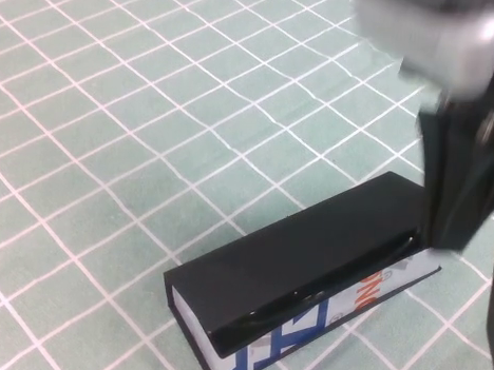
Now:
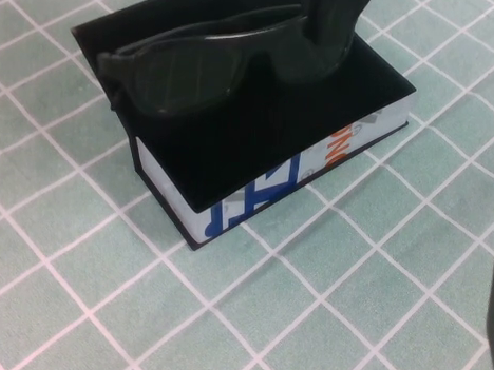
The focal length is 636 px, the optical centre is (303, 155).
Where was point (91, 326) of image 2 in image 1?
out of view
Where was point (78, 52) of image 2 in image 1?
[111, 181]
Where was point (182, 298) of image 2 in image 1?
out of view
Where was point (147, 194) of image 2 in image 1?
[172, 321]
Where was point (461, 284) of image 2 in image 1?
out of view
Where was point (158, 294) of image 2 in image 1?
out of view
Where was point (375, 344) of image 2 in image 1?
out of view
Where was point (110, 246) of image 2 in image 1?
out of view
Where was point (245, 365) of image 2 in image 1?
out of view
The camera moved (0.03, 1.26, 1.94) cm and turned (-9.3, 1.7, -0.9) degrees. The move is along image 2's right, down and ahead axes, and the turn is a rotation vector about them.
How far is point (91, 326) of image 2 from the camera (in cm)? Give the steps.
In image 1: out of view, so can't triangulate
Estimated depth ~ 32.9 cm
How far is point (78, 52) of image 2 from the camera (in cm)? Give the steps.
In image 1: (111, 181)
Lens distortion: small
Without the rotation = (111, 181) rotated by (9.3, -1.7, 0.9) degrees = (89, 74)
Disparity in y = 74 - 52 = 22 px
Pixels from centre = 74 - 155 = -81 px
Depth = (focal length * move down - pixels from centre * move ahead) / disparity = (636 * 1.26 - (-81) * 1.94) / 22 = (801.36 - (-157.14)) / 22 = 958.5 / 22 = 43.6 cm
